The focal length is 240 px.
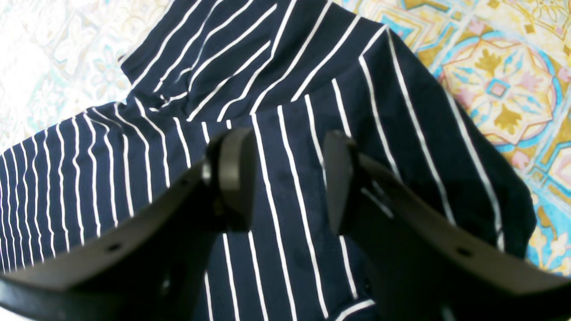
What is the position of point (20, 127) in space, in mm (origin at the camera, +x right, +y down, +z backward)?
(-350, -44, -315)

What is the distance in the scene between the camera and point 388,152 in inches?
7.56

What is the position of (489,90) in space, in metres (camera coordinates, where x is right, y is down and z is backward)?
(0.149, -0.052, -0.178)

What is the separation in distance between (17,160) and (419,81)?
1.548ft

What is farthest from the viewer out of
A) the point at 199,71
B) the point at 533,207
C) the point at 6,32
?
the point at 6,32

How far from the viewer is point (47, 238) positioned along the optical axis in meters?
0.286

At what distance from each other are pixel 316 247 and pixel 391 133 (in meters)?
0.110

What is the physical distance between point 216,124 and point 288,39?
0.338 feet

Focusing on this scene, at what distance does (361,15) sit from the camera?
0.682 ft

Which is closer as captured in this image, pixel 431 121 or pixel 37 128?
pixel 431 121

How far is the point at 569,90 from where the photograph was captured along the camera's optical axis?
0.165 metres

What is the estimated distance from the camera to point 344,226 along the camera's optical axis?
0.320 ft

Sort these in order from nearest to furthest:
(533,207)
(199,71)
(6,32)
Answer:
(533,207)
(199,71)
(6,32)

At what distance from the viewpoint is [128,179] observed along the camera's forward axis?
26.0 cm

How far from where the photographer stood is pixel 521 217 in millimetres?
165

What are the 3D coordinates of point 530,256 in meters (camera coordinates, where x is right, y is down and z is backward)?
(0.166, 0.065, -0.164)

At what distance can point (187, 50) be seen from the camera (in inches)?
9.90

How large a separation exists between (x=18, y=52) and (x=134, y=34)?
0.691 ft

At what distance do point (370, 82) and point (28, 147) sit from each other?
16.25 inches

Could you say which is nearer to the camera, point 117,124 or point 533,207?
point 533,207

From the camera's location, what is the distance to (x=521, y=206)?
16.5 cm

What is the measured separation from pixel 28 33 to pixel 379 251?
1.656 feet

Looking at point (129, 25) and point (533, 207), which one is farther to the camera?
point (129, 25)
